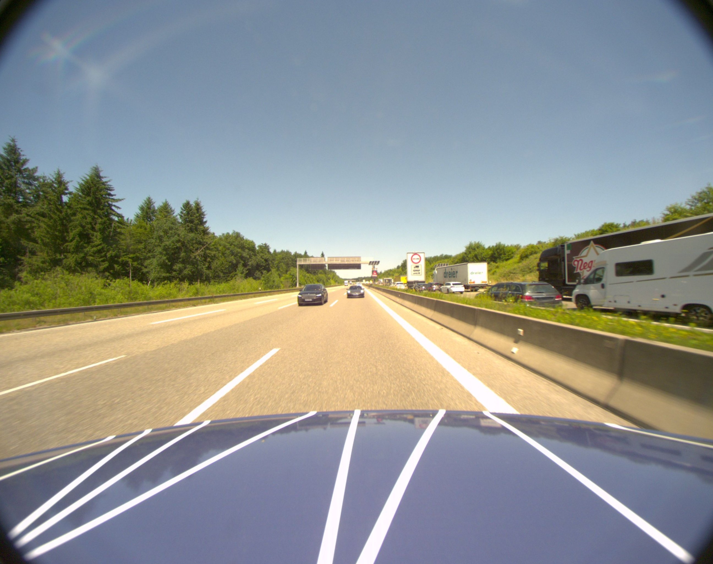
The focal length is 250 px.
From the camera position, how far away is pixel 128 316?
15.5 metres

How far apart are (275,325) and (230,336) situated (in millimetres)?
2273

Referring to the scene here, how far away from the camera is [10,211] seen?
3874 centimetres

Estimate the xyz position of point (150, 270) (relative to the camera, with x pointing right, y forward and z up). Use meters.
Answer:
(-47.07, 56.80, 3.25)

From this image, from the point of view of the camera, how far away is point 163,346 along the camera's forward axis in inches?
288

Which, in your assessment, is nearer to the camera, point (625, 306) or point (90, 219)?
point (625, 306)

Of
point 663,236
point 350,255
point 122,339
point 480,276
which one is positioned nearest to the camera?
point 122,339

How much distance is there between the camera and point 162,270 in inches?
2102

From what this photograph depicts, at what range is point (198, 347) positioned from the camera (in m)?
7.16

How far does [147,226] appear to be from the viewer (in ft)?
224

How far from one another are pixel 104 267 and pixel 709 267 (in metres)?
63.5

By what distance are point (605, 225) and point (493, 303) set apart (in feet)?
133

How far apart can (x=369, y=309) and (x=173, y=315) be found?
40.2 feet

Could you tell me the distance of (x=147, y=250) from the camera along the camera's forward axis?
63.2 metres

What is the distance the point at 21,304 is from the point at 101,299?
345 cm

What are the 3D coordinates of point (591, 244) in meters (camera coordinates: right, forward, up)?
(14.13, 15.14, 2.43)

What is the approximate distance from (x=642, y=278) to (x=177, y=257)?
7522cm

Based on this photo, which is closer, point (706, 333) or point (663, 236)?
point (706, 333)

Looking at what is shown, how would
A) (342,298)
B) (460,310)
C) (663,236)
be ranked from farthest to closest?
1. (342,298)
2. (663,236)
3. (460,310)

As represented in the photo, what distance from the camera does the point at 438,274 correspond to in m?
45.7

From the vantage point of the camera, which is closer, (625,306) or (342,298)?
(625,306)

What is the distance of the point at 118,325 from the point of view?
12.1 m

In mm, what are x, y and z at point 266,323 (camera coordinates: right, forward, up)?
(-4085, 11130, -1724)
